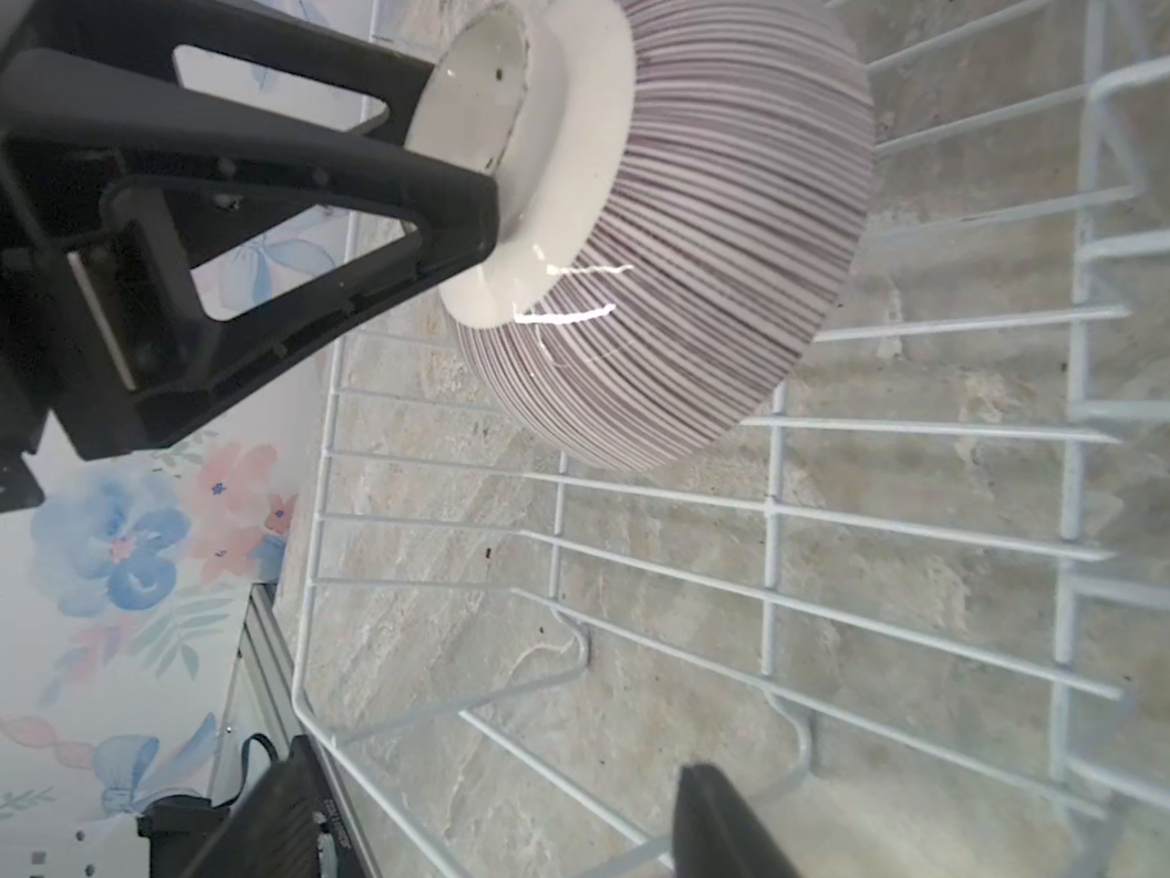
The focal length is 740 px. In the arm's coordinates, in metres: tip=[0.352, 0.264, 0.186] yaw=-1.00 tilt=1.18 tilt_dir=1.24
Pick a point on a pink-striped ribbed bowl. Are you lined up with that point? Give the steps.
Pink-striped ribbed bowl: pixel (669, 331)
Where the gripper would land if it went straight down: (1060, 732)
Error right in the picture: about 0.004 m
Error up in the picture: about 0.067 m
Picture right, in the arm's axes = (cos(yaw), sin(yaw)) = (cos(-1.00), sin(-1.00)) = (0.540, -0.841)
Picture up, in the arm's axes = (-sin(yaw), cos(yaw)) = (0.841, 0.540)
Move = error right * picture right + error up * picture up = 0.004 * (0.540, -0.841) + 0.067 * (0.841, 0.540) = (0.059, 0.033) m
Goal = tip + move = (0.352, 0.264) + (0.059, 0.033) = (0.411, 0.297) m
Length of the move = sqrt(0.059^2 + 0.033^2) = 0.068 m
Lined up (within 0.02 m)? 0.068 >= 0.02, so no
